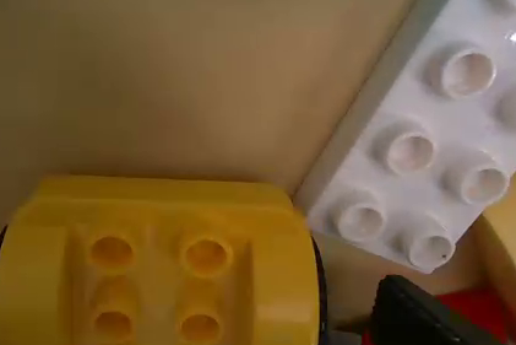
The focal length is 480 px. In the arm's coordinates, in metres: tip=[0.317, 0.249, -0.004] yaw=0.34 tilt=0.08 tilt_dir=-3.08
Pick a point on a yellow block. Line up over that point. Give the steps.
Yellow block: at (156, 238)
Spot straight below the gripper: (190, 306)
Error right in the picture ≈ -0.005 m
Error up in the picture ≈ 0.022 m
Picture right, in the arm's axes = (cos(yaw), sin(yaw)) = (cos(0.34), sin(0.34)) = (0.943, 0.333)
Picture up, in the arm's axes = (-sin(yaw), cos(yaw)) = (-0.333, 0.943)
Move = error right * picture right + error up * picture up = -0.005 * (0.943, 0.333) + 0.022 * (-0.333, 0.943) = (-0.012, 0.019) m
Goal = tip + move = (0.317, 0.249) + (-0.012, 0.019) = (0.305, 0.268) m
Length of the move = sqrt((-0.012)^2 + 0.019^2) = 0.022 m
Already lined up (within 0.02 m)? 0.022 >= 0.02, so no
